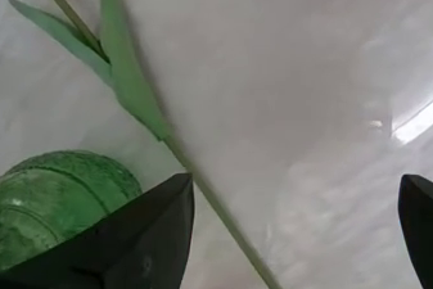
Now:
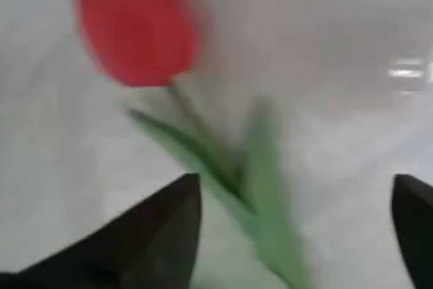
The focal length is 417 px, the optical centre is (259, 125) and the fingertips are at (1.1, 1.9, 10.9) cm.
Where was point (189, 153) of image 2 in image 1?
[56, 23]
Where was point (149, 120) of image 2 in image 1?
[24, 5]
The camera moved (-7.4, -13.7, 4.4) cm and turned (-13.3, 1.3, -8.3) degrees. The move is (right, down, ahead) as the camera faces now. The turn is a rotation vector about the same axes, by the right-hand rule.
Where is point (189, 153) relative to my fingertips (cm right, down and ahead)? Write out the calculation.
Same point in image 1: (56, 23)
Lens distortion: small
Without the rotation = (56, 23) rotated by (13.3, -1.3, 8.3) degrees = (49, -123)
Parallax in y = -123 − 153 = -276 px
Pixels from centre = -123 − 125 = -248 px
Depth = (focal length × move down − pixels from centre × move ahead) ÷ parallax = (417 × (-13.7) − (-248) × 4.4) ÷ (-276) = (-5712.9 − (-1091.2)) ÷ (-276) = -4621.7 ÷ (-276) = 16.7 cm
Right of the camera = (x − centre x) × depth ÷ focal length = (189 − 259) × 16.7 ÷ 417 = -2.8 cm
Down from the camera = (y − centre y) × depth ÷ focal length = (153 − 125) × 16.7 ÷ 417 = 1.1 cm
From the fingertips = (right, down, depth) − fingertips = (-2.8, 1.1, 16.7) − (1.1, 1.9, 10.9) = (-3.9, -0.8, 5.8) cm
Between the fingers? no
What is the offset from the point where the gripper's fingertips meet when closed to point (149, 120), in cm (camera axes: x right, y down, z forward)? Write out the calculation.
Same point in image 1: (24, 5)
Lens distortion: small
Without the rotation = (24, 5) rotated by (13.3, -1.3, 8.3) degrees = (13, -151)
Parallax in y = -151 − 120 = -271 px
Pixels from centre = -151 − 125 = -276 px
Depth = (focal length × move down − pixels from centre × move ahead) ÷ parallax = (417 × (-13.7) − (-276) × 4.4) ÷ (-271) = (-5712.9 − (-1214.4)) ÷ (-271) = -4498.5 ÷ (-271) = 16.6 cm
Right of the camera = (x − centre x) × depth ÷ focal length = (149 − 259) × 16.6 ÷ 417 = -4.4 cm
Down from the camera = (y − centre y) × depth ÷ focal length = (120 − 125) × 16.6 ÷ 417 = -0.2 cm
From the fingertips = (right, down, depth) − fingertips = (-4.4, -0.2, 16.6) − (1.1, 1.9, 10.9) = (-5.5, -2.1, 5.7) cm
Between the fingers? no
